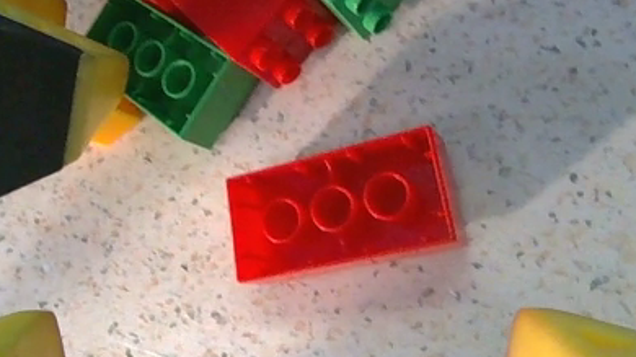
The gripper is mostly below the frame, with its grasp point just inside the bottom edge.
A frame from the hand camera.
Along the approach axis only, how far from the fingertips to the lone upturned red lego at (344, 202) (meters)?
approximately 0.081 meters
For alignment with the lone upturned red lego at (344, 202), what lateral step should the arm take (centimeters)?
right 1.8 centimeters
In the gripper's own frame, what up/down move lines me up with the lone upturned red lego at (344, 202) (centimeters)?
down 3.1 centimeters
